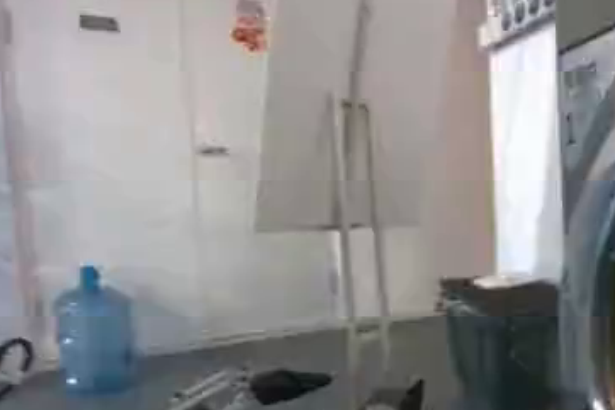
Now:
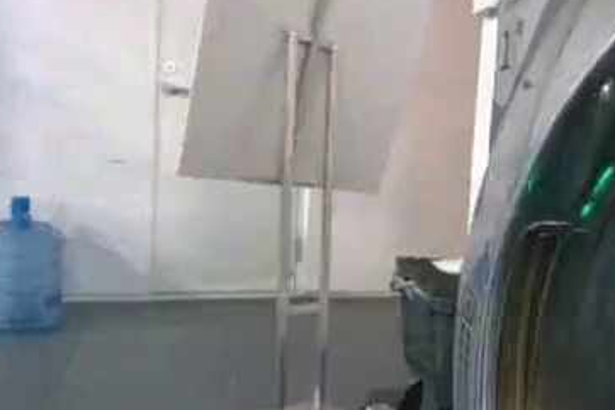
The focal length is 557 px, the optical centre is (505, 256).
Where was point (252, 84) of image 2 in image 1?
[307, 145]
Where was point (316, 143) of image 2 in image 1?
[364, 188]
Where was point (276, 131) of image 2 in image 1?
[329, 183]
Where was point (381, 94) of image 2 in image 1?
[413, 136]
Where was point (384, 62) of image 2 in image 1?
[413, 108]
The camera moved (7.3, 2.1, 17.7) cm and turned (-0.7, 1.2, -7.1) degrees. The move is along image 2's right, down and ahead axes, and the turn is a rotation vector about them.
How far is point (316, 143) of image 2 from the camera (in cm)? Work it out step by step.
In image 1: (364, 188)
Lens distortion: small
With the camera's turn undone = (364, 188) rotated by (0.7, -1.2, 7.1) degrees = (361, 163)
Parallax in x = 361 − 316 = 45 px
Pixels from centre = 361 − 505 = -144 px
Depth = (focal length × move right − pixels from centre × move ahead) ÷ parallax = (557 × 7.3 − (-144) × 17.7) ÷ 45 = (4066.1 − (-2548.8)) ÷ 45 = 6614.9 ÷ 45 = 147.0 cm
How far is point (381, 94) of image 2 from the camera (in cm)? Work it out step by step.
In image 1: (413, 136)
Lens distortion: small
With the camera's turn undone = (413, 136) rotated by (0.7, -1.2, 7.1) degrees = (417, 117)
Parallax in x = 417 − 381 = 36 px
Pixels from centre = 417 − 505 = -88 px
Depth = (focal length × move right − pixels from centre × move ahead) ÷ parallax = (557 × 7.3 − (-88) × 17.7) ÷ 36 = (4066.1 − (-1557.6)) ÷ 36 = 5623.7 ÷ 36 = 156.2 cm
